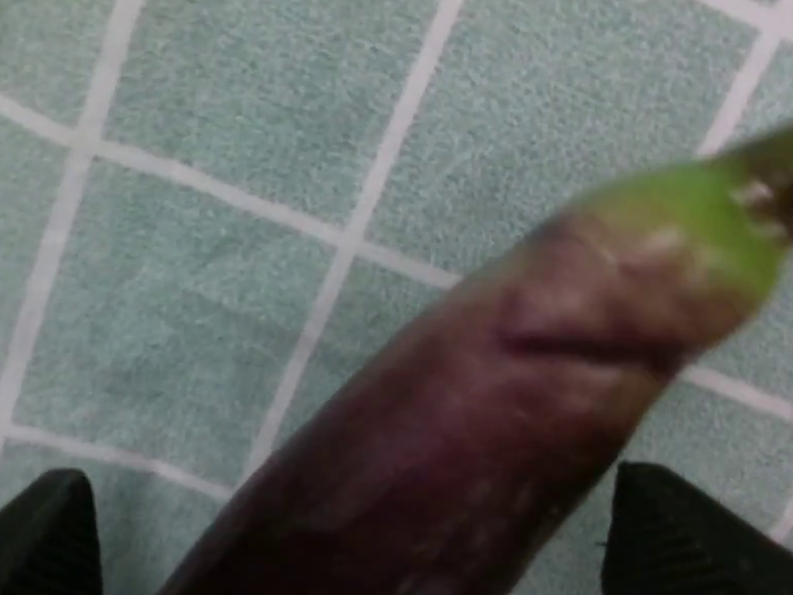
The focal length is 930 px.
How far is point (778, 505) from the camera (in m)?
0.15
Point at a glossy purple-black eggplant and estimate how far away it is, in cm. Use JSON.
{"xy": [420, 463], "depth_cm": 10.7}
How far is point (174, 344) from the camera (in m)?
0.15
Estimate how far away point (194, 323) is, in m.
0.14
